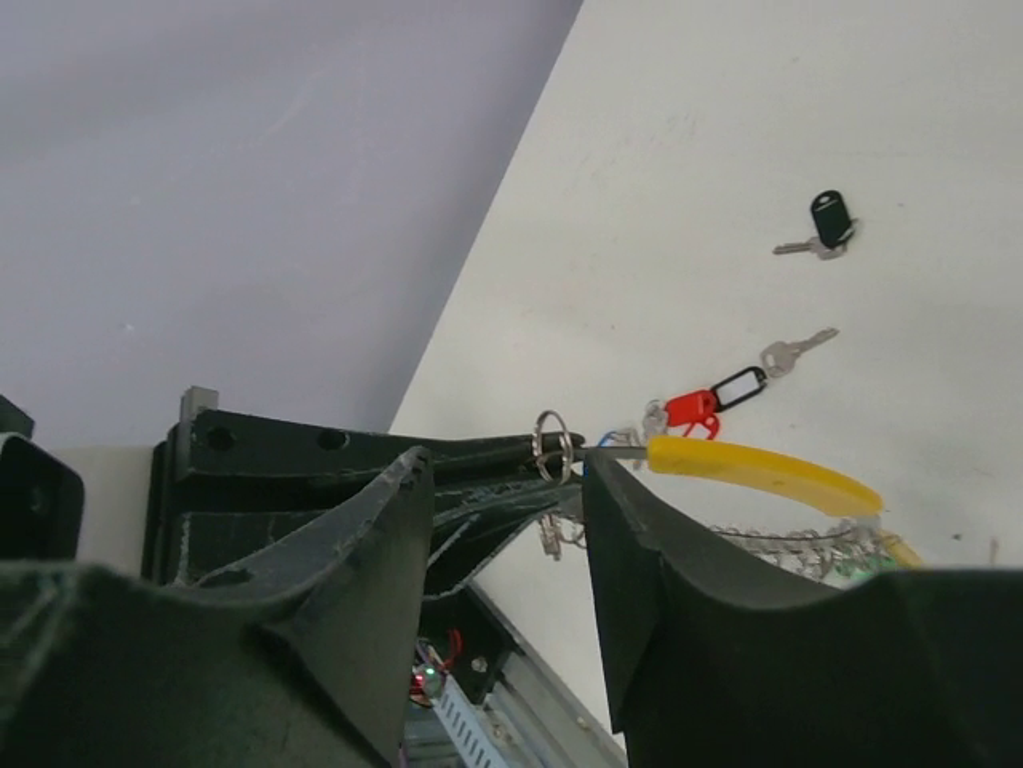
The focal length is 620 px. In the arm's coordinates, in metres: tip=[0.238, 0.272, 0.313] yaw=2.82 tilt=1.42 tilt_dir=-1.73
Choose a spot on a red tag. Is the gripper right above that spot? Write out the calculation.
Red tag: at (688, 408)
Where the gripper would land: (922, 590)
Error right in the picture ~ -0.119 m
Error up in the picture ~ 0.144 m
Picture right, in the arm's axes = (cos(yaw), sin(yaw)) = (cos(2.82), sin(2.82)) = (-0.949, 0.316)
Picture up, in the arm's axes = (-sin(yaw), cos(yaw)) = (-0.316, -0.949)
Move = error right * picture right + error up * picture up = -0.119 * (-0.949, 0.316) + 0.144 * (-0.316, -0.949) = (0.067, -0.174) m
New position = tip + move = (0.238, 0.272) + (0.067, -0.174) = (0.305, 0.098) m
Length of the move = sqrt(0.067**2 + (-0.174)**2) = 0.186 m
Lined up (within 0.02 m)? 0.186 >= 0.02, so no
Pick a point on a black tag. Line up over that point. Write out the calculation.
Black tag: at (833, 223)
Where the gripper would land: (922, 590)
Error right in the picture ~ 0.012 m, ignoring height (the point only appears left of the landing spot because of the viewpoint)
Error up in the picture ~ 0.240 m
Picture right, in the arm's axes = (cos(yaw), sin(yaw)) = (cos(2.82), sin(2.82)) = (-0.949, 0.316)
Picture up, in the arm's axes = (-sin(yaw), cos(yaw)) = (-0.316, -0.949)
Move = error right * picture right + error up * picture up = 0.012 * (-0.949, 0.316) + 0.240 * (-0.316, -0.949) = (-0.087, -0.224) m
New position = tip + move = (0.238, 0.272) + (-0.087, -0.224) = (0.151, 0.048) m
Length of the move = sqrt((-0.087)**2 + (-0.224)**2) = 0.240 m
Lined up already (within 0.02 m)? 0.240 >= 0.02, so no
